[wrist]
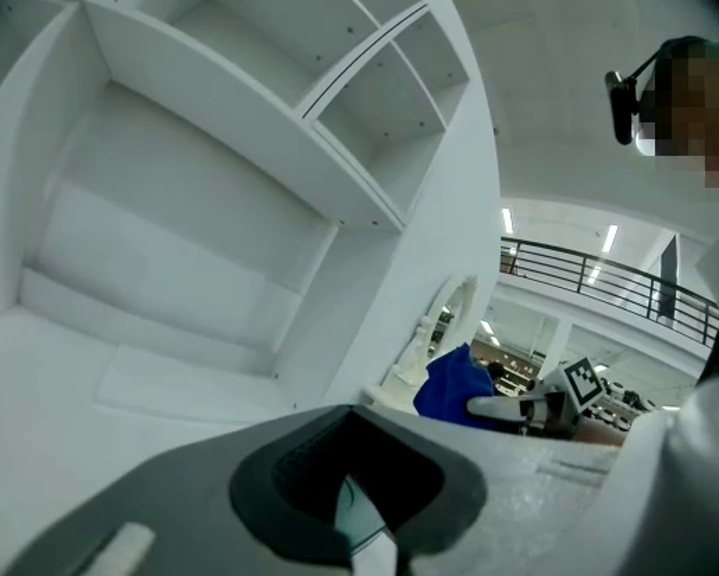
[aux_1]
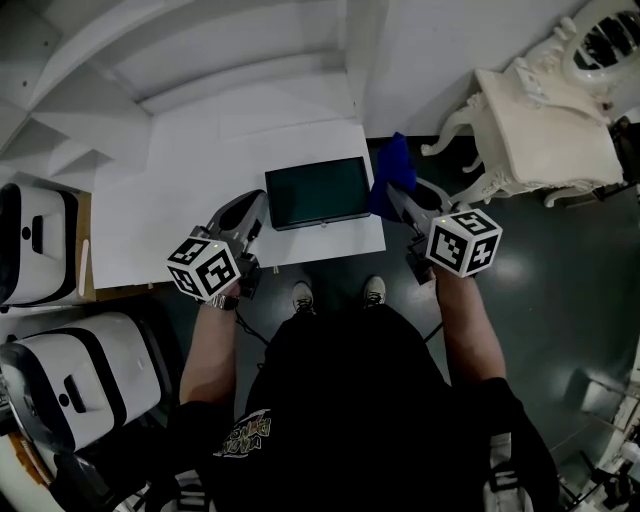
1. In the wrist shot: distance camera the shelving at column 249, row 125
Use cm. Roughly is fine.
28 cm.
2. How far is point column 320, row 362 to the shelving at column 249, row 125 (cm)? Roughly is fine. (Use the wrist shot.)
50 cm.
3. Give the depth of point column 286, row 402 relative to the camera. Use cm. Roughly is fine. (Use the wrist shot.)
47 cm.
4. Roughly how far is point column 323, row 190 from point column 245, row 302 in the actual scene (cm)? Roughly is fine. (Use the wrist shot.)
34 cm.
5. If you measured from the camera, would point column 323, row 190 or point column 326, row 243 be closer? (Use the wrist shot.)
Point column 323, row 190.
